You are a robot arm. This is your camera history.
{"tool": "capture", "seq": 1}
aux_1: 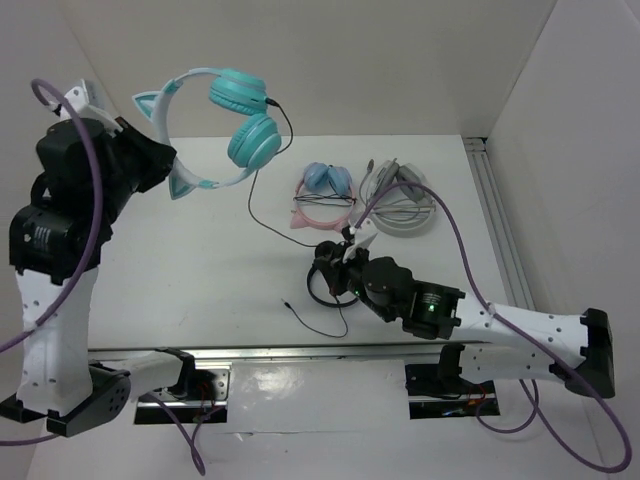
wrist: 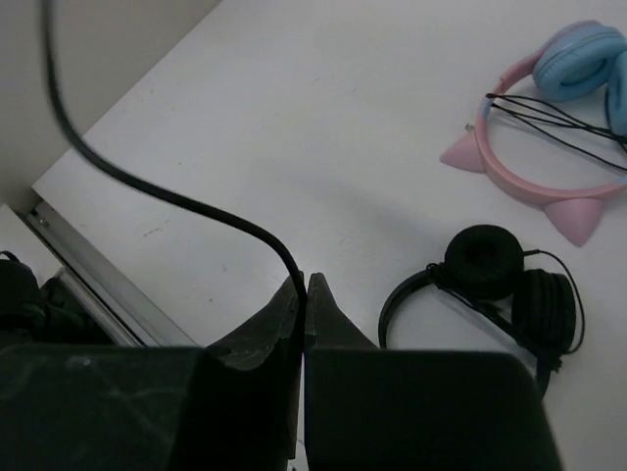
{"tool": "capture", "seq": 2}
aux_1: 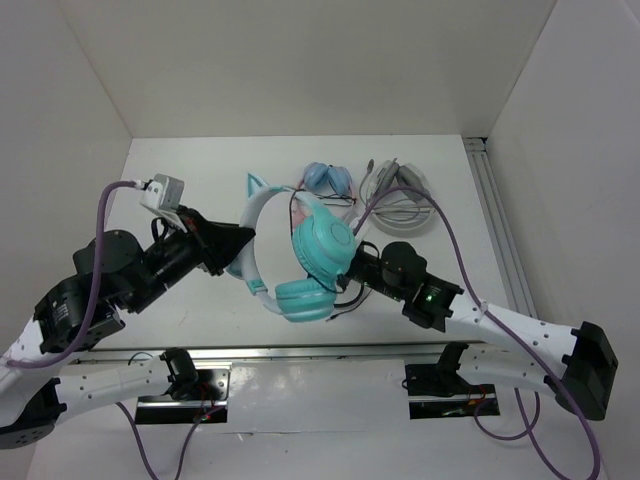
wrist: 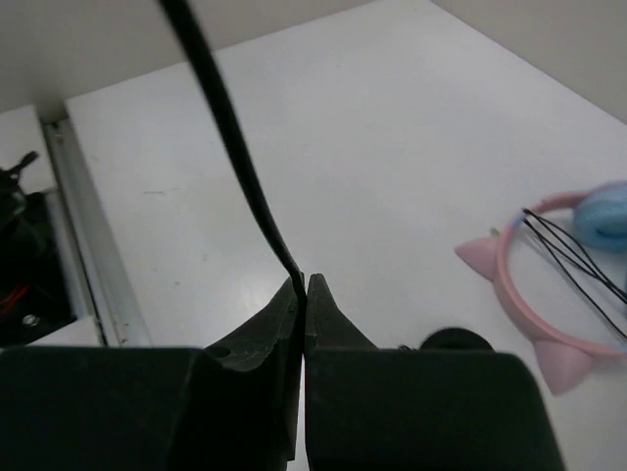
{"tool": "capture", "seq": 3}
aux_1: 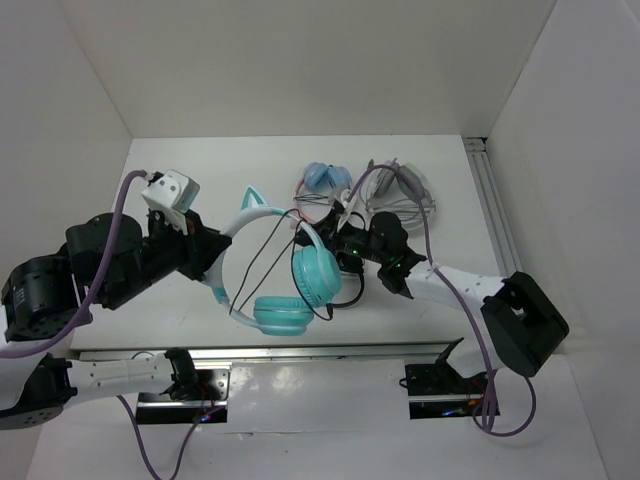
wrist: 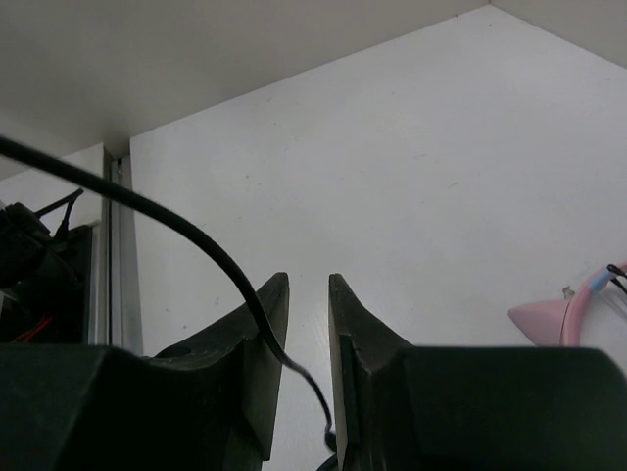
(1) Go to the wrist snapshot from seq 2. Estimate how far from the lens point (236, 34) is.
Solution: 66.2 cm
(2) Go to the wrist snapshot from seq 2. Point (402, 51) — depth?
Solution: 66.3 cm
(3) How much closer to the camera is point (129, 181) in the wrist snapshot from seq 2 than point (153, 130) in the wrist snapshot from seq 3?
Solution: 14.1 cm
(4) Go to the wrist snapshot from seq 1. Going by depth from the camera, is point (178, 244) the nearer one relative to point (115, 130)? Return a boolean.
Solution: True
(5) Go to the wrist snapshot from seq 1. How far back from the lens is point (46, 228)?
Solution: 57.0 cm
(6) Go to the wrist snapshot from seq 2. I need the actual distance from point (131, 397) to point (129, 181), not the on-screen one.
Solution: 53.1 cm
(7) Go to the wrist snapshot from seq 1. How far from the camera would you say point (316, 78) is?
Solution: 55.9 cm
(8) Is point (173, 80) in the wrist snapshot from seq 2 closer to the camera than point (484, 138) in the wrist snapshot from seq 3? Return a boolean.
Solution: False
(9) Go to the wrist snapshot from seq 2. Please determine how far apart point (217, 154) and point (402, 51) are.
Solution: 37.6 cm
